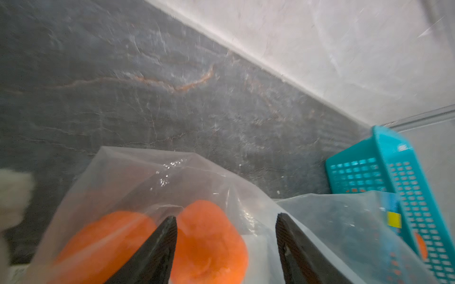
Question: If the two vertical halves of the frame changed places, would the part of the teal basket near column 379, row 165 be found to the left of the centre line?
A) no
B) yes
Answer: B)

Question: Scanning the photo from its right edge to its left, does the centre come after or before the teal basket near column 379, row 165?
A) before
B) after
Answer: B)

